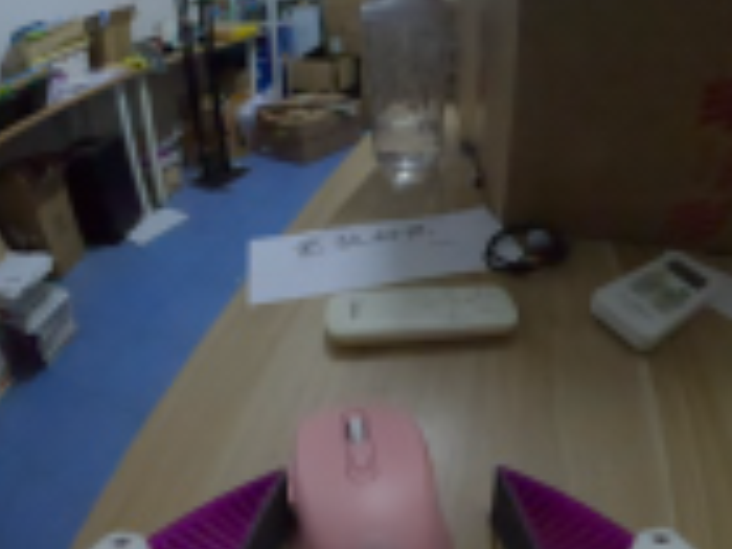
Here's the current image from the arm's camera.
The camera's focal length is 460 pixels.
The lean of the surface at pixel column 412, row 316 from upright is 88 deg.
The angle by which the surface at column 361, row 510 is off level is 5 deg.
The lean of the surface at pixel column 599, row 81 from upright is 0 deg.
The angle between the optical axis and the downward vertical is 55 deg.
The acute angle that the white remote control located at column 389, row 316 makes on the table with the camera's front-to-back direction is 89 deg.
